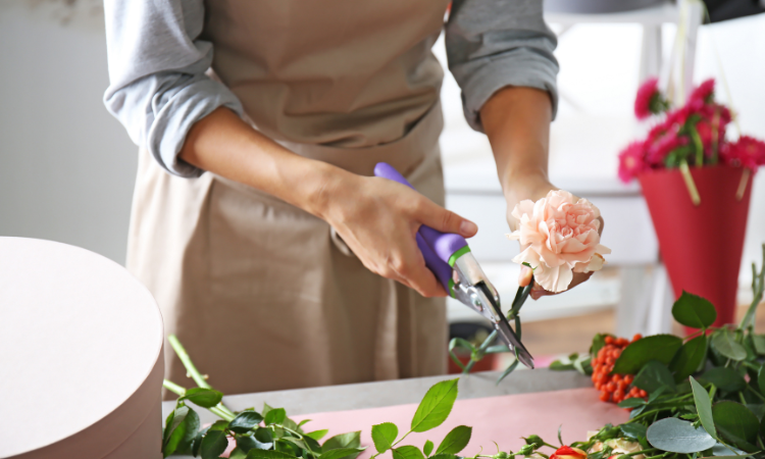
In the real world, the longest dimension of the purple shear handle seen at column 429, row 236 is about 112mm.
